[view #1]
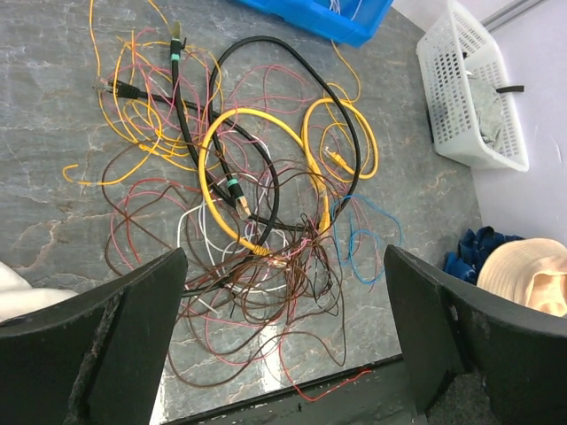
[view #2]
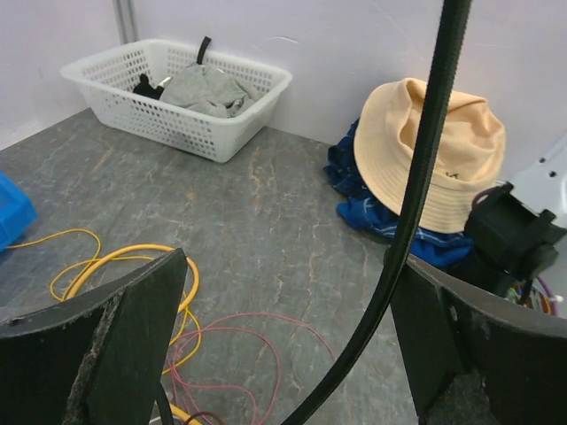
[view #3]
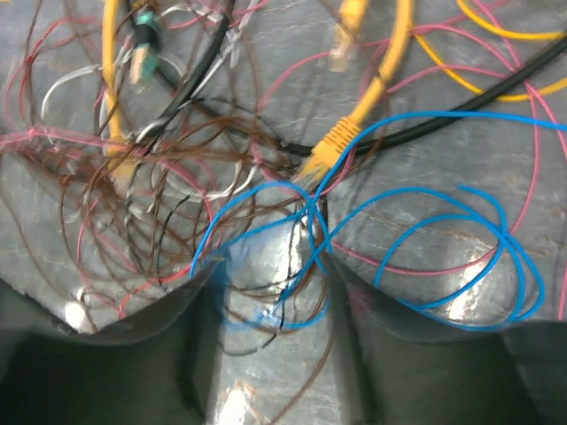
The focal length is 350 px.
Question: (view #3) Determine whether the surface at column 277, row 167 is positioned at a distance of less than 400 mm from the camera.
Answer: Yes

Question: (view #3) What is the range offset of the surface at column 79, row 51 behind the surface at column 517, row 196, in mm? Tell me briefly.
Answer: The surface at column 79, row 51 sits 108 mm further back.

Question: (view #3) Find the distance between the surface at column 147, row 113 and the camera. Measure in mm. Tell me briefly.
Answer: That's 227 mm.

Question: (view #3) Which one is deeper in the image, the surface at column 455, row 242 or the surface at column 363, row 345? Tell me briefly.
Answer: The surface at column 455, row 242 lies farther out.

